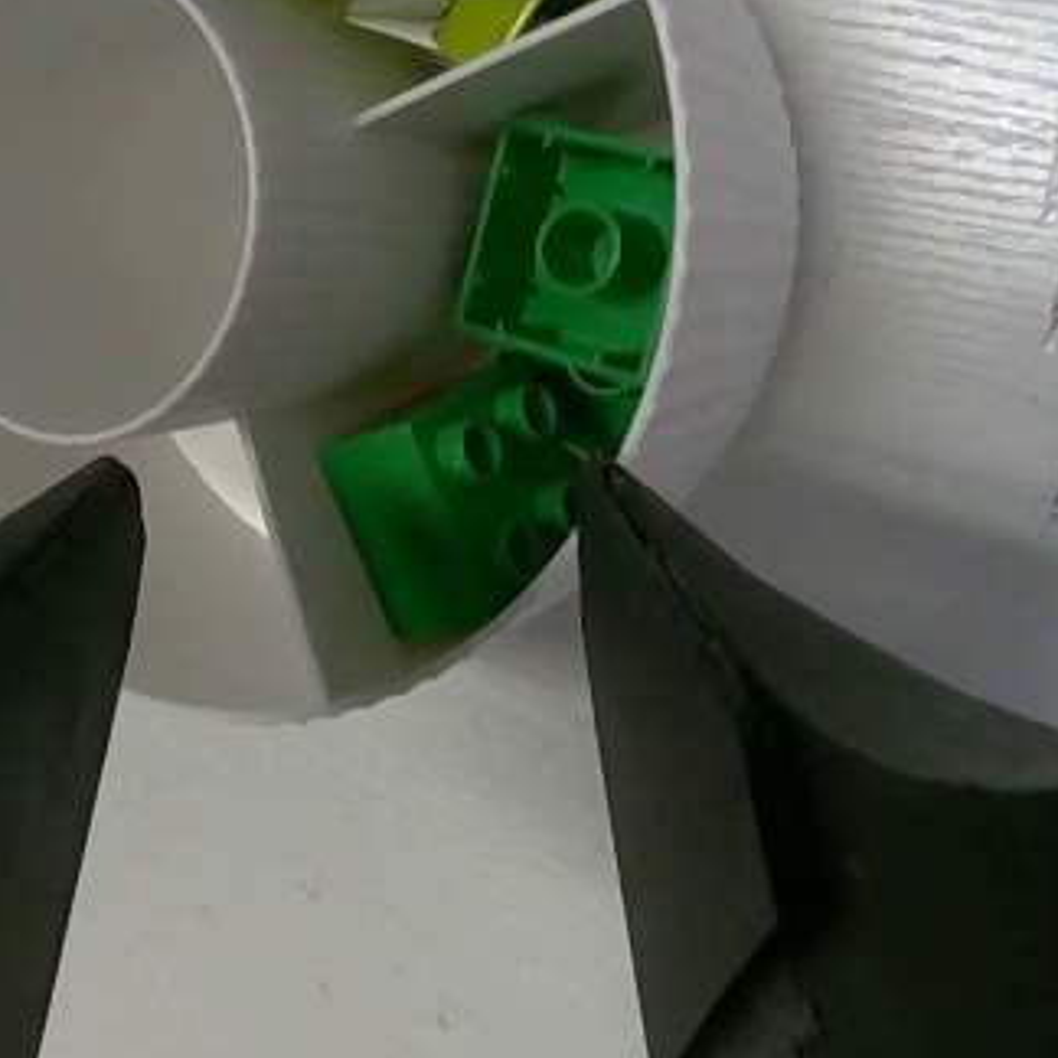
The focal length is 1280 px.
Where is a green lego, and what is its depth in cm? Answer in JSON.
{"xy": [576, 230], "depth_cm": 18.2}
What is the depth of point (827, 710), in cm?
7.9
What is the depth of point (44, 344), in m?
0.185
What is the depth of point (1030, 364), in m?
0.217
